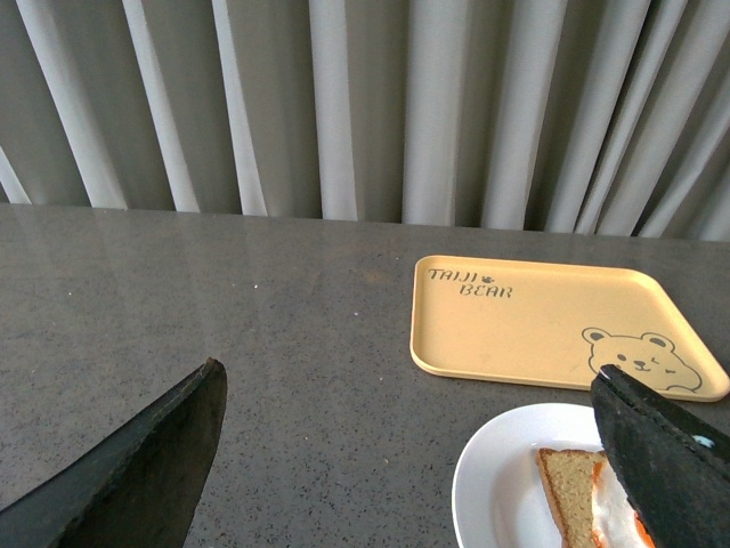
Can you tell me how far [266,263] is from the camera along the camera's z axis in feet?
2.091

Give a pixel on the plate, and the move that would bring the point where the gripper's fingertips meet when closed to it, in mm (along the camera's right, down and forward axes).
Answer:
(489,491), offset (79, 128, 217)

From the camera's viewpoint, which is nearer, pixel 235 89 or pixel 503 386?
pixel 503 386

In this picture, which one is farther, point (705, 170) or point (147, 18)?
point (705, 170)

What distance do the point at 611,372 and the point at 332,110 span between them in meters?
0.604

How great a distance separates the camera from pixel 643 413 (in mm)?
82

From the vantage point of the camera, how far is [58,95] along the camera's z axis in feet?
2.160

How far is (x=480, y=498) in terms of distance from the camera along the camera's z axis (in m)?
0.311

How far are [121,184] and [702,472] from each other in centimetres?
84.8

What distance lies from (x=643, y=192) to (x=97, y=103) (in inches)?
32.22

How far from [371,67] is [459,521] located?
21.89 inches

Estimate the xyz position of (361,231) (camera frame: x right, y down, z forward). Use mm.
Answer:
(-6, -76, 725)

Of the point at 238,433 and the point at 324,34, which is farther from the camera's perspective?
the point at 324,34

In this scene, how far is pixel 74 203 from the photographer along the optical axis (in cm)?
80.5

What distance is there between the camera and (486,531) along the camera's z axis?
0.293 meters

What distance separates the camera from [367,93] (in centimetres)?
63.7

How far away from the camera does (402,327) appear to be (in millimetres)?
508

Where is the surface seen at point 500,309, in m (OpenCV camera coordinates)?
(0.158, 0.036, 0.532)
